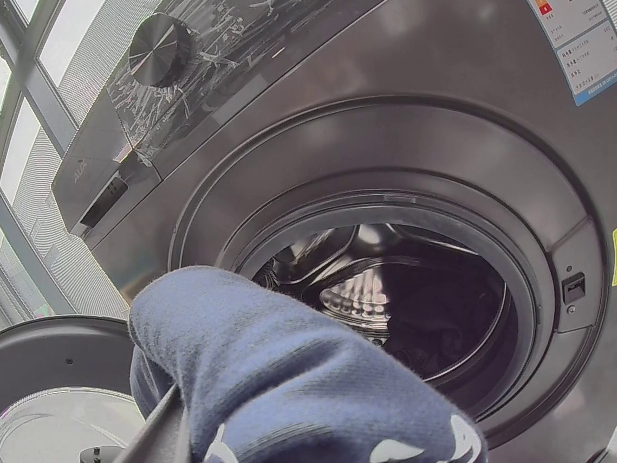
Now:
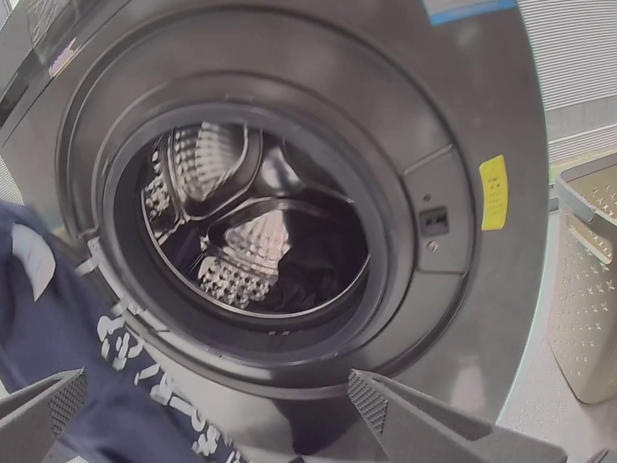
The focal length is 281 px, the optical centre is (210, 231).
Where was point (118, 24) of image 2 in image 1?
[243, 122]
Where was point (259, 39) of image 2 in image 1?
[412, 133]
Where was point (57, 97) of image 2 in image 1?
[167, 199]
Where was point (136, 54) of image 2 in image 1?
[266, 153]
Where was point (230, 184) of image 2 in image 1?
[325, 248]
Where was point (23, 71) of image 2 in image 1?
[122, 172]
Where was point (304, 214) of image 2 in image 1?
[403, 266]
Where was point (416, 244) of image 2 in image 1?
[557, 309]
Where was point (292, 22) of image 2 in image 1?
[447, 113]
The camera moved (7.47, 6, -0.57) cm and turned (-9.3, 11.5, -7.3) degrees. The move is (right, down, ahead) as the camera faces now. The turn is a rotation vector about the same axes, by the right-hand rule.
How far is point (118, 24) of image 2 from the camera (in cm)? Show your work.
Same point in image 1: (243, 122)
Lens distortion: too large to triangulate
Depth ≈ 19.8 cm
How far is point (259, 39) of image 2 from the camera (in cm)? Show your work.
Same point in image 1: (412, 133)
Lens distortion: too large to triangulate
Depth ≈ 17.4 cm
